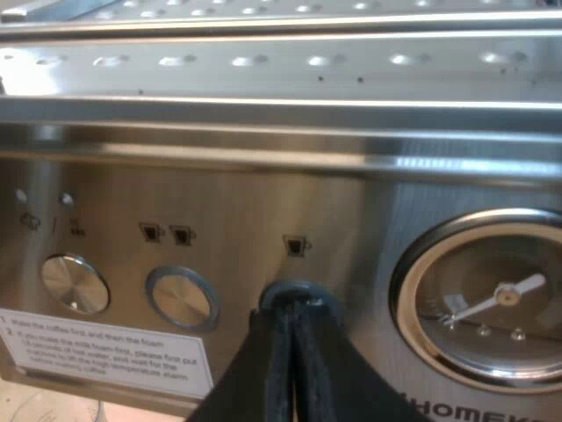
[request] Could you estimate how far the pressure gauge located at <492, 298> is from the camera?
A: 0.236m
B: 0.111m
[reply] B
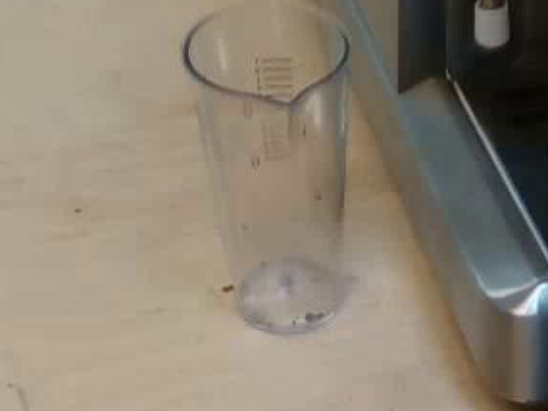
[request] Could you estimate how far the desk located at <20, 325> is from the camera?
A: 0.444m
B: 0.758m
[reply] A
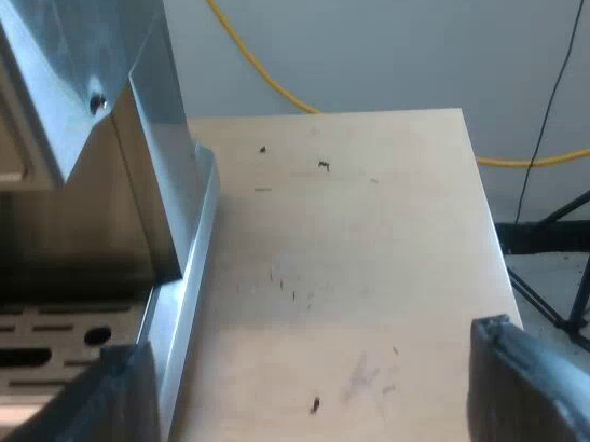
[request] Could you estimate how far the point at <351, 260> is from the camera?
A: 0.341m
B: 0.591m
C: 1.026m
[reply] B
